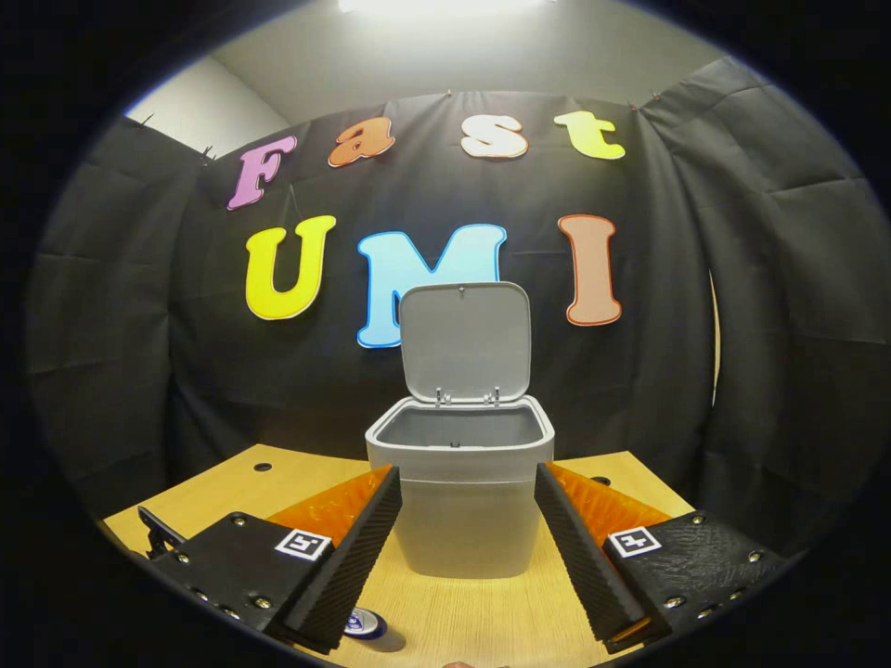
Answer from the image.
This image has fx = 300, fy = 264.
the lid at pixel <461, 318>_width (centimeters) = 19
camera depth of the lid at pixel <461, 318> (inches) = 16
